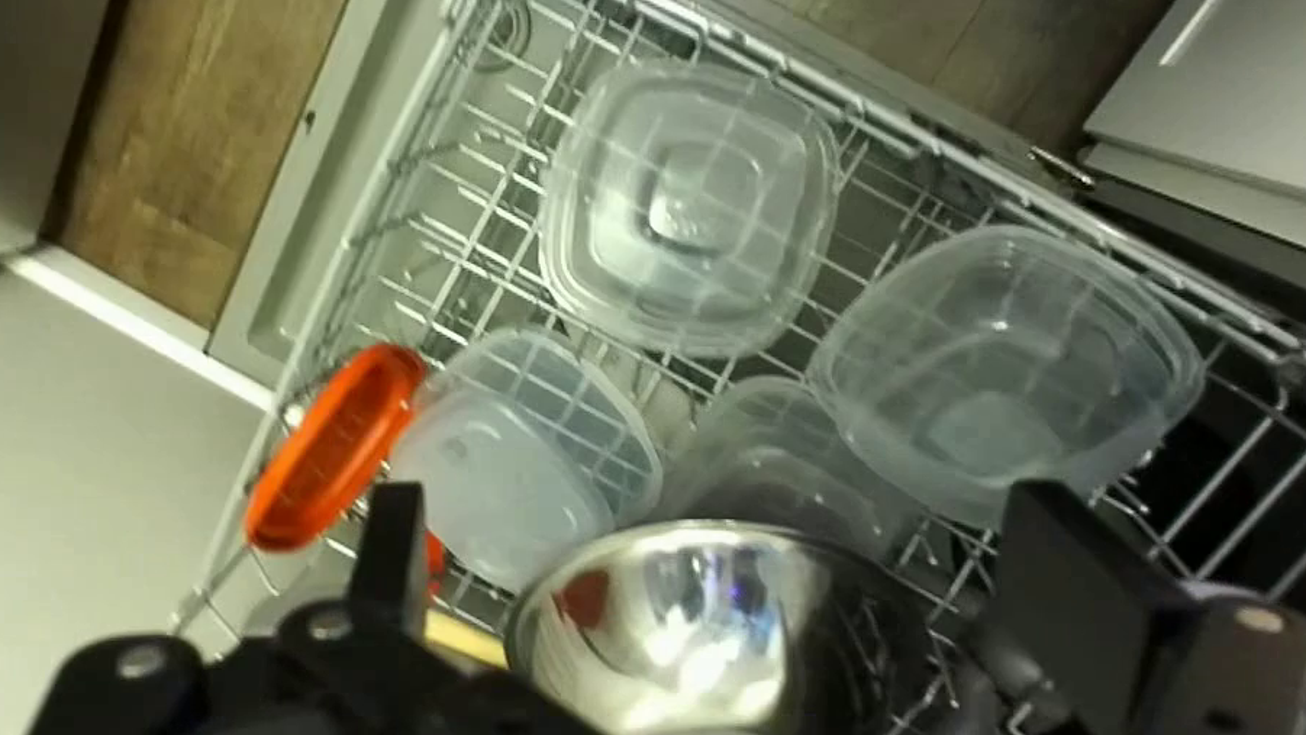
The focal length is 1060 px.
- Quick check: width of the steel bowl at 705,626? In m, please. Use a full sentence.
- Side to side, the width of the steel bowl at 705,626 is about 0.123 metres.
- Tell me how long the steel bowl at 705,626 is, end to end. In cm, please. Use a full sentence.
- From one end to the other, the steel bowl at 705,626 is roughly 26.8 centimetres.
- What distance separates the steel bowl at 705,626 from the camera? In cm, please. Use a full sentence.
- The z-distance from the camera to the steel bowl at 705,626 is 65.5 centimetres.
